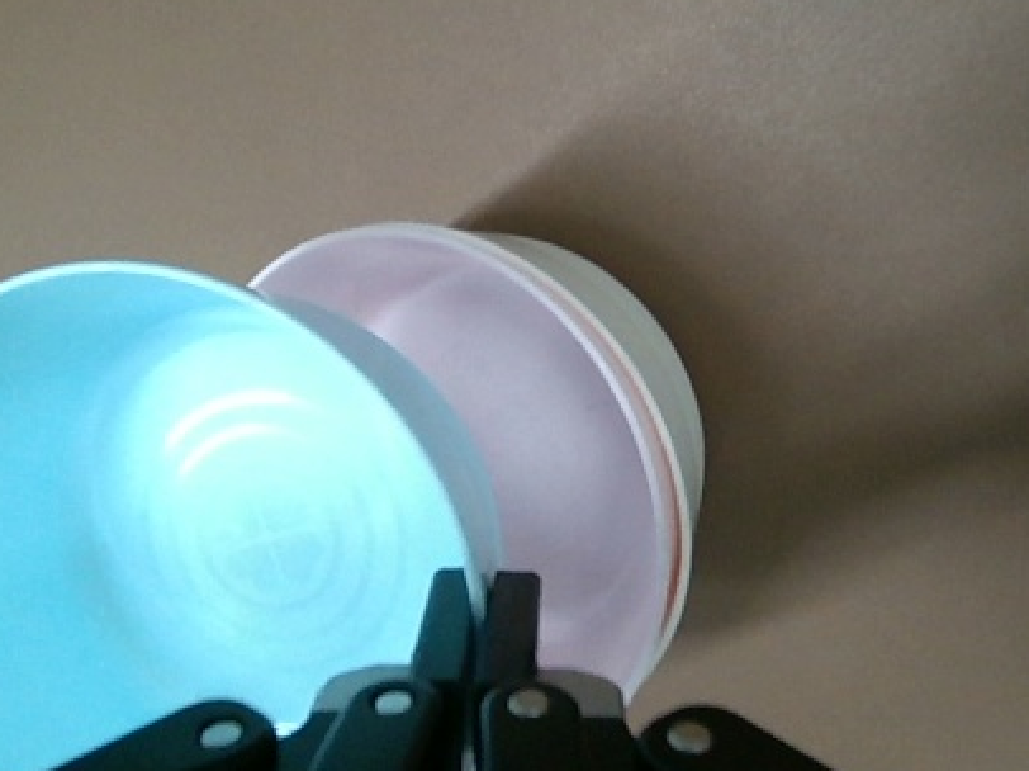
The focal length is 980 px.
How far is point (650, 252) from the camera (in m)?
0.231
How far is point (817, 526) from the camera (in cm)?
22.6
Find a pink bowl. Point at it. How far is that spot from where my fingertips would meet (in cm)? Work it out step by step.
Where the fingertips would meet: at (491, 632), depth: about 16.4 cm
Pink bowl: at (563, 424), depth: about 23.8 cm
Forward = object depth - fingertip depth = 23.8 - 16.4 = 7.4 cm
Right of the fingertips: about 1.3 cm
Down from the fingertips: about -2.4 cm
Distance = sqrt(forward^2 + right^2 + down^2) = sqrt(7.4^2 + 1.3^2 + (-2.4)^2) = 7.9 cm
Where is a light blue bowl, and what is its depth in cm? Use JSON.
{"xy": [120, 526], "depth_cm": 19.8}
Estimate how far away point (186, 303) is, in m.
0.179
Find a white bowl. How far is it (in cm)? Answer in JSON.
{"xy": [647, 361], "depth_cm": 20.5}
